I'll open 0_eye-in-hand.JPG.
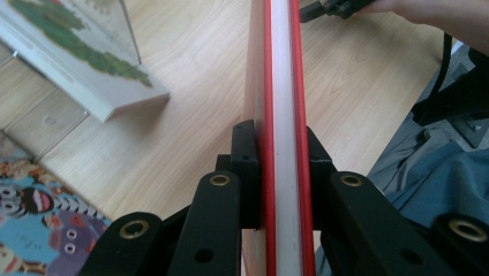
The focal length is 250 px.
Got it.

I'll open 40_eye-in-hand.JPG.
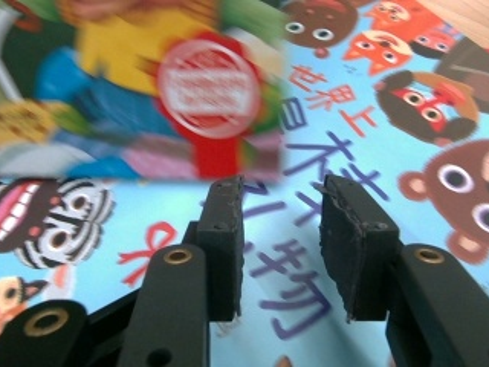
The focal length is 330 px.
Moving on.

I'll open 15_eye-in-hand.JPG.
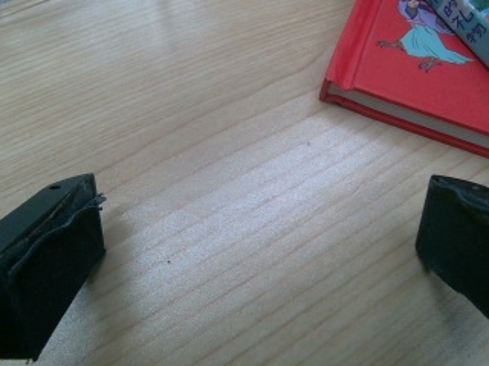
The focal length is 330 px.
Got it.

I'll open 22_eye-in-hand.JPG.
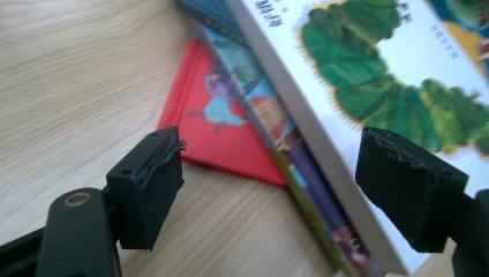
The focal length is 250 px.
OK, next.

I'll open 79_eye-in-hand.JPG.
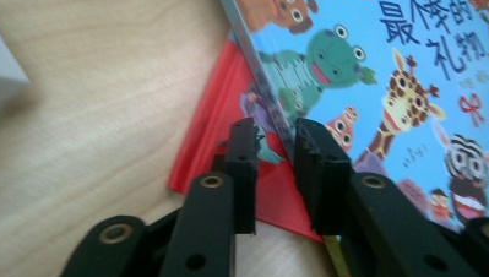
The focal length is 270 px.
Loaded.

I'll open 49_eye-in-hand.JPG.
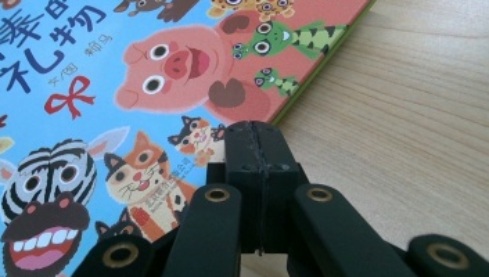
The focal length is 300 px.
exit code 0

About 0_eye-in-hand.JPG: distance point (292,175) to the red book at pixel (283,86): 2.9 cm
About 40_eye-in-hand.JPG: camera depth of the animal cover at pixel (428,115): 13.8 cm
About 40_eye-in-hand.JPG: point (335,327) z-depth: 10.0 cm
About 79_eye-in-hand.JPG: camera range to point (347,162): 7.3 cm
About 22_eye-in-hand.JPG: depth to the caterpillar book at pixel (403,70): 13.7 cm
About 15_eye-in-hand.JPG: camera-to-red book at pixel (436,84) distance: 11.0 cm
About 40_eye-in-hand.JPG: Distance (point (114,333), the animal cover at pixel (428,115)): 14.0 cm
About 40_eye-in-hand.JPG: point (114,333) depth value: 6.4 cm
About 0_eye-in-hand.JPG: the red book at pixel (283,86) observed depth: 8.1 cm
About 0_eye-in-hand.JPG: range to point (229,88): 34.4 cm
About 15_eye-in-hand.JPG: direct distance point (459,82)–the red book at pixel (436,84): 0.8 cm
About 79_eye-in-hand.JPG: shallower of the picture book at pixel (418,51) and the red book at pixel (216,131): the red book
